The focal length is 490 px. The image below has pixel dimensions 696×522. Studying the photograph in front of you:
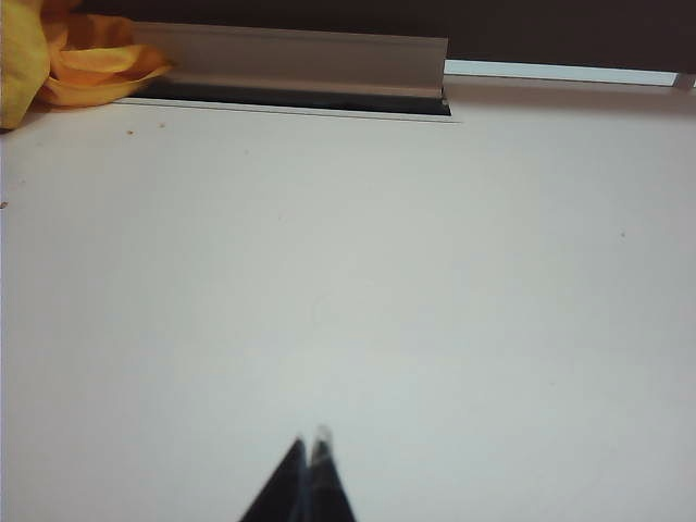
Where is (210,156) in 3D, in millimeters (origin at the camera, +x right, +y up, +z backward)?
(-130, 94, -437)

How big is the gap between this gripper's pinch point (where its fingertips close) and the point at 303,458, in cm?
13.1

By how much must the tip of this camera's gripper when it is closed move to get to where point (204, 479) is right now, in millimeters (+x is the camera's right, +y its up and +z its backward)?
(-54, -53, -112)

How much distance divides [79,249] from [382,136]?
0.285m

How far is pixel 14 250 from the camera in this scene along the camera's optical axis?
32.3 centimetres

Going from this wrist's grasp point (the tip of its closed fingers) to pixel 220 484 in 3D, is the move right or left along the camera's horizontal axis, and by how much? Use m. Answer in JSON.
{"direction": "left", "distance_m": 0.047}

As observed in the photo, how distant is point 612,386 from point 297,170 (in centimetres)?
28.6

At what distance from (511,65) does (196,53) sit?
381 mm

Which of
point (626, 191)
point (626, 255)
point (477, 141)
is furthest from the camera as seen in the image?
point (477, 141)

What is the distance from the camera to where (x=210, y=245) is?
33.4 cm

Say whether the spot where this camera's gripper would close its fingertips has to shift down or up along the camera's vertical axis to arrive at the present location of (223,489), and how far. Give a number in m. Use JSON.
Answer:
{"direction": "down", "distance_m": 0.056}

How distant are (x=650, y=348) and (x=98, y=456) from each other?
283mm

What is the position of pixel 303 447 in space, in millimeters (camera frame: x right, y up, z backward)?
(-24, -82, -220)

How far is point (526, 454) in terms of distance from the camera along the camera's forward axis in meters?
0.221

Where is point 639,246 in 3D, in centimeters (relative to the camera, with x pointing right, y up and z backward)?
(20.1, 1.1, -35.3)

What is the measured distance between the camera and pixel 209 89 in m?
0.565

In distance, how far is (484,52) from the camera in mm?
603

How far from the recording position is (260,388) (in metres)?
0.244

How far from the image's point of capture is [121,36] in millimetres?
571

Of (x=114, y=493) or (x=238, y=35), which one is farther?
(x=238, y=35)

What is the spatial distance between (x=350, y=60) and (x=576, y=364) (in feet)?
1.460

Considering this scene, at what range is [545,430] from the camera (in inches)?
9.11

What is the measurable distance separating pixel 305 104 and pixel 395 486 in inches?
16.94

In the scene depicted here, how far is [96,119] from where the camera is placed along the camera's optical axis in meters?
0.491

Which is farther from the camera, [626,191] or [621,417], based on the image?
[626,191]

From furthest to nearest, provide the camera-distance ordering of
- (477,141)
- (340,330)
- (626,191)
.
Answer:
(477,141), (626,191), (340,330)
